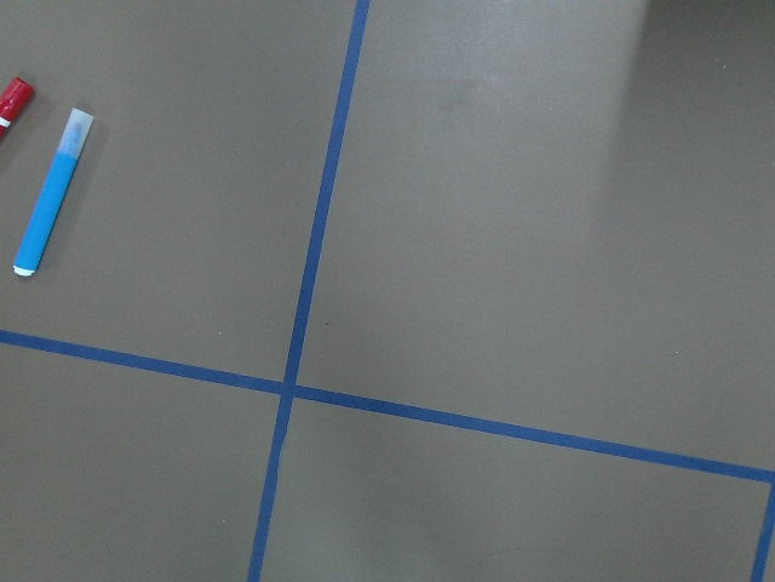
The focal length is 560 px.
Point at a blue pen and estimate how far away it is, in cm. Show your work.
Pixel: (79, 124)
Endpoints: (22, 275), (83, 112)
Size in the image = √((83 - 22)² + (275 - 112)²) = 174 px
Physical size ≈ 13.3 cm
Depth = focal length · physical size / size in the image = 560 · 13.3 / 174 = 42.8 cm
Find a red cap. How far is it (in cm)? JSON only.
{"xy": [19, 91], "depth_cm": 41.9}
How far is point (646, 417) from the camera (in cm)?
44.5
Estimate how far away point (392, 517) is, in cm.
44.9
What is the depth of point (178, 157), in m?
0.433
